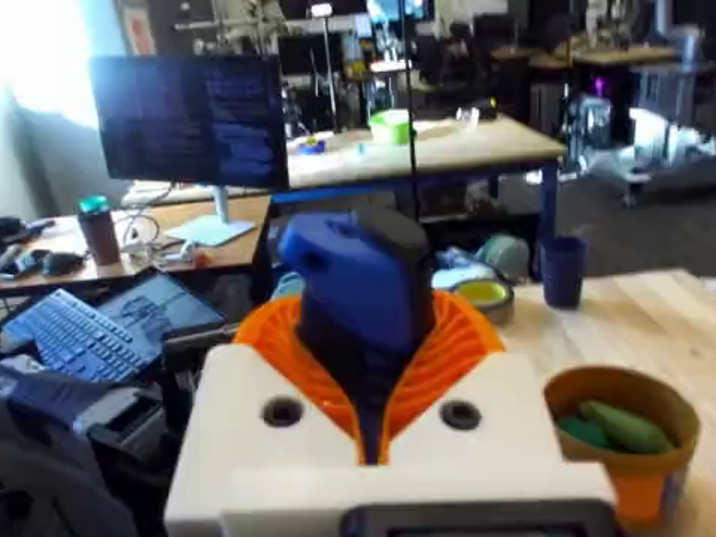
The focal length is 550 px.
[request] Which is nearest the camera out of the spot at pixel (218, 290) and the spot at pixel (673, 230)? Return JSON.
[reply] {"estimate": "spot at pixel (218, 290)"}
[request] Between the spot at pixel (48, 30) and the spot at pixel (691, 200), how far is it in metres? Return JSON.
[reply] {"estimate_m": 4.08}
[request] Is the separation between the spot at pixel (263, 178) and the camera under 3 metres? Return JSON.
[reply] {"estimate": true}
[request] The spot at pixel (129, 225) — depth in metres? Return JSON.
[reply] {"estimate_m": 1.85}
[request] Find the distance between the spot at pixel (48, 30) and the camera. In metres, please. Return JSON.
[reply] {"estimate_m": 2.99}
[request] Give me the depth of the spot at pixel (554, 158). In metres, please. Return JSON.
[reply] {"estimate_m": 2.32}
